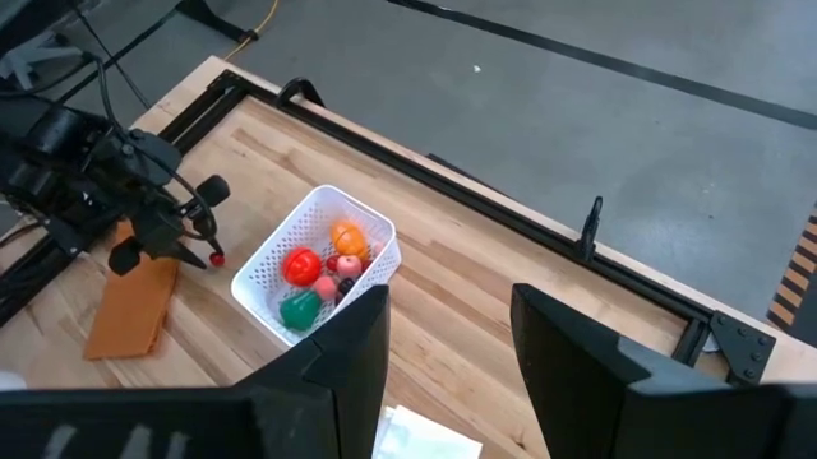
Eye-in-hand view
Input: In the real world, how wide is the red tomato-like ball near (301, 262), in inches?
Output: My estimate is 2.1 in.
